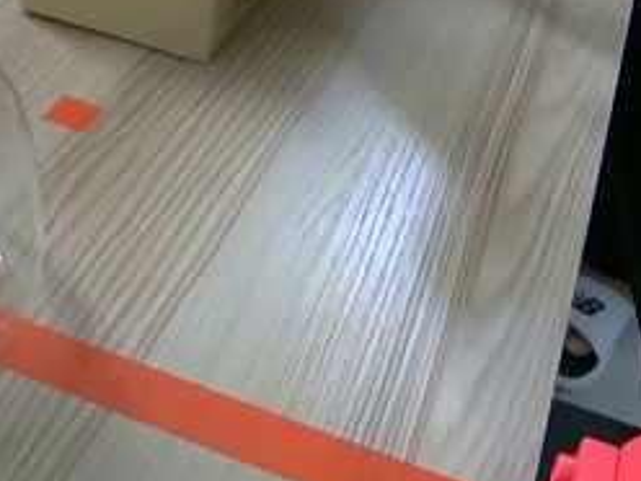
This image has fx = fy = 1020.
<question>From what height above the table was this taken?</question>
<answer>roughly 9.9 inches</answer>
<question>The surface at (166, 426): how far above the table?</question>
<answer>roughly 0.0 inches</answer>
